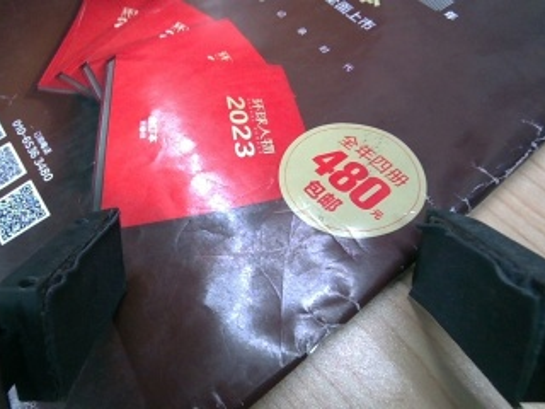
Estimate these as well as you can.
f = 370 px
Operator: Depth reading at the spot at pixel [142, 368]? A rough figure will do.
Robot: 0.08 meters.
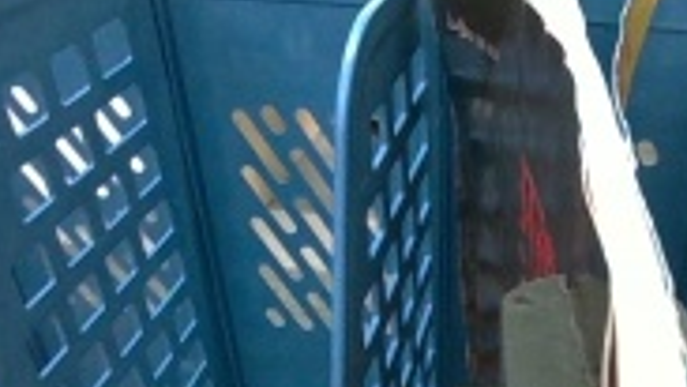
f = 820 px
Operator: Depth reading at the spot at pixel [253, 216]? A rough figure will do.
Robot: 0.28 meters.
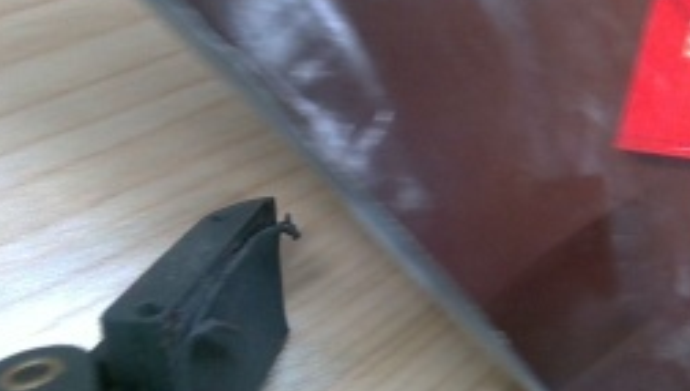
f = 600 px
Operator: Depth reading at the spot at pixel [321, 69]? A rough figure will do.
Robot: 0.11 meters.
